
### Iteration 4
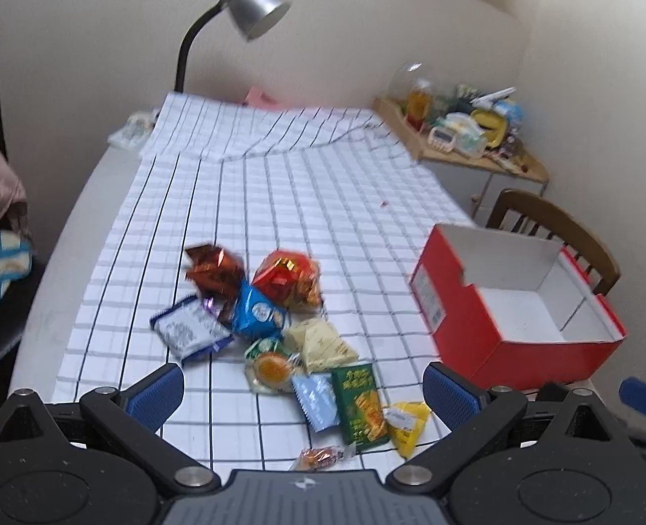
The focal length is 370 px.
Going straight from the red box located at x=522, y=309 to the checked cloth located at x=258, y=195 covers 52.0 centimeters.
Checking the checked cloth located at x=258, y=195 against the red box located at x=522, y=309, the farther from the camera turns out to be the checked cloth.
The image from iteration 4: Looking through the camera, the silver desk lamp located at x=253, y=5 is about 68.4 centimeters away.
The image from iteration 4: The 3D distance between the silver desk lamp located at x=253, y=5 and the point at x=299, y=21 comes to 34.2 centimeters.

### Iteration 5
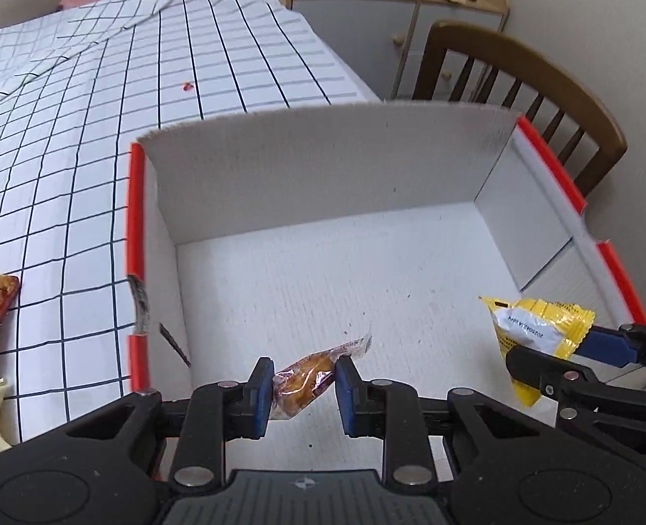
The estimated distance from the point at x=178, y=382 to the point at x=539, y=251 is 27.3 centimeters.
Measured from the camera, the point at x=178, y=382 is 18.2 centimeters away.
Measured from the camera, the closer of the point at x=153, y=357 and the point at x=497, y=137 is the point at x=153, y=357.
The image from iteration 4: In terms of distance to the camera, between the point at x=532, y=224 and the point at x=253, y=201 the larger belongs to the point at x=532, y=224.

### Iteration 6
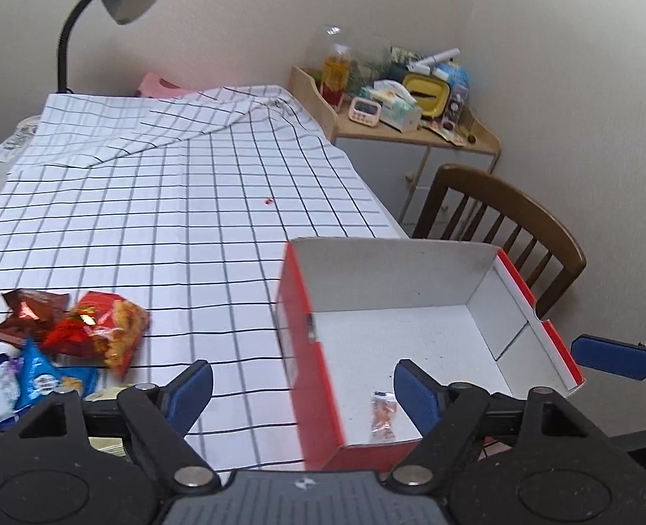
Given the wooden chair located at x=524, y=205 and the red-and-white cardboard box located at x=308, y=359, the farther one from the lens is the wooden chair.
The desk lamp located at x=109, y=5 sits 50.9 centimeters from the camera.

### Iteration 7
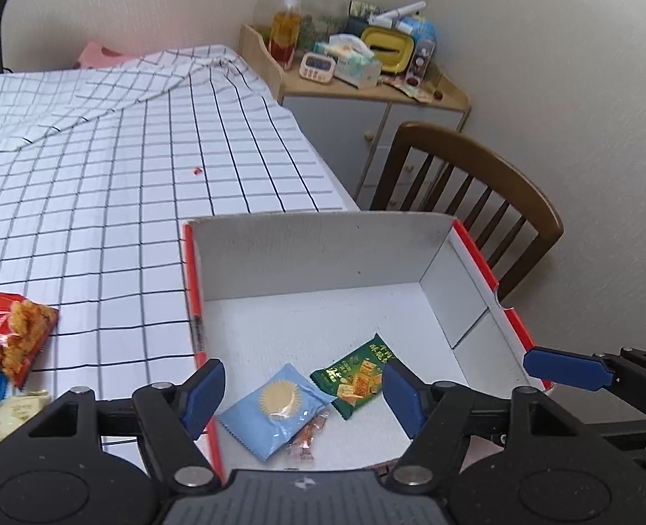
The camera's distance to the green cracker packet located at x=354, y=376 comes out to 34.2 centimeters.
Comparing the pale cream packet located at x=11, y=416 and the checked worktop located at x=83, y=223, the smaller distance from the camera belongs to the pale cream packet.
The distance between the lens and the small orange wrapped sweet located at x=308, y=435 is 29.7 centimeters.
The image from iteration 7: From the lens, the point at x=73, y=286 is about 34.3 centimeters away.
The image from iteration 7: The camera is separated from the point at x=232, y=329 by 36.0 centimeters.
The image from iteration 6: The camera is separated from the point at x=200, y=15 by 81.6 centimeters.
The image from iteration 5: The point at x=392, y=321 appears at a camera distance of 26.8 centimeters.
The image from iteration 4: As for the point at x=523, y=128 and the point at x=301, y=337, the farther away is the point at x=523, y=128.
